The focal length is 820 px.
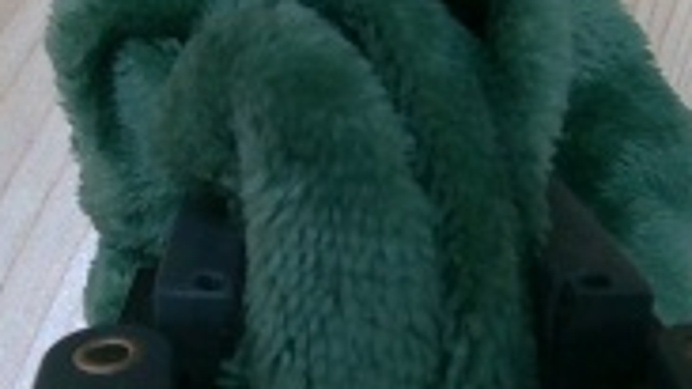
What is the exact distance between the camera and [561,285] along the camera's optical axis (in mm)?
75

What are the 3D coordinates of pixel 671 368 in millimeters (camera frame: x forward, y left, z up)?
(73, -28, -15)

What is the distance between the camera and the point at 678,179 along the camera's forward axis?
0.333ft

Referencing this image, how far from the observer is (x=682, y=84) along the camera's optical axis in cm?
16.9

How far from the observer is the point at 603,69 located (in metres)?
0.099

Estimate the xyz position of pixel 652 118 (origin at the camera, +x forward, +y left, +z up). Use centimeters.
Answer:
(10.1, -3.6, 0.9)

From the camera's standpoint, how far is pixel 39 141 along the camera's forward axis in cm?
16.1

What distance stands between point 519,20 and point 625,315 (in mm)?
28

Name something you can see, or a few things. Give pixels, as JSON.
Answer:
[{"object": "green towel", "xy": [372, 66]}]

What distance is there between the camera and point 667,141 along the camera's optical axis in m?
0.101

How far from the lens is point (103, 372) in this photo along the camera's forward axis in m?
0.070

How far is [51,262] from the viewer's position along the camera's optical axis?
0.522ft
